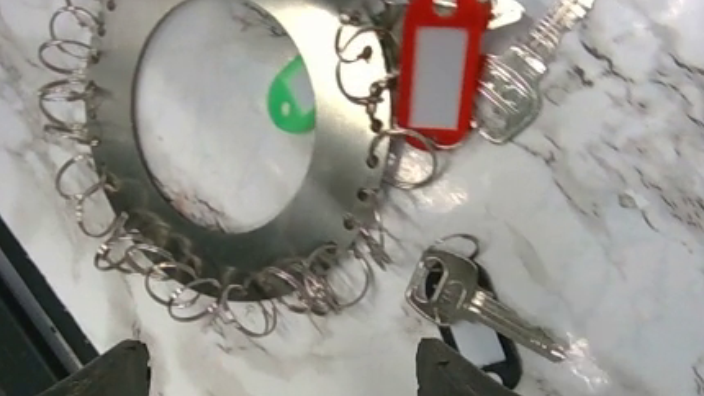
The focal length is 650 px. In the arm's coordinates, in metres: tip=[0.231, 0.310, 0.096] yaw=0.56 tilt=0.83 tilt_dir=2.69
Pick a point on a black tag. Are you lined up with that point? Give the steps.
Black tag: pixel (482, 347)
Where the gripper would land if lowered vertically: (404, 286)
Offset right in the image ≈ 0.027 m
Offset up in the image ≈ -0.018 m
Image right, in the arm's axes = (cos(yaw), sin(yaw)) = (cos(0.56), sin(0.56)) = (0.847, 0.531)
Image up, in the arm's axes = (-sin(yaw), cos(yaw)) = (-0.531, 0.847)
Move = offset right * image right + offset up * image up = 0.027 * (0.847, 0.531) + (-0.018) * (-0.531, 0.847) = (0.032, -0.001) m
New position = tip + move = (0.231, 0.310) + (0.032, -0.001) = (0.263, 0.309) m
Distance to move = sqrt(0.032^2 + (-0.001)^2) = 0.032 m
Lined up (within 0.02 m)? 0.032 >= 0.02, so no
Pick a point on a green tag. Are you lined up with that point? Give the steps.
Green tag: pixel (293, 97)
Where the gripper would land if lowered vertically: (404, 286)
Offset right in the image ≈ -0.041 m
Offset up in the image ≈ 0.064 m
Image right, in the arm's axes = (cos(yaw), sin(yaw)) = (cos(0.56), sin(0.56)) = (0.847, 0.531)
Image up, in the arm's axes = (-sin(yaw), cos(yaw)) = (-0.531, 0.847)
Move = offset right * image right + offset up * image up = -0.041 * (0.847, 0.531) + 0.064 * (-0.531, 0.847) = (-0.069, 0.032) m
New position = tip + move = (0.231, 0.310) + (-0.069, 0.032) = (0.162, 0.342) m
Distance to move = sqrt((-0.069)^2 + 0.032^2) = 0.076 m
Lined up (within 0.02 m)? 0.076 >= 0.02, so no
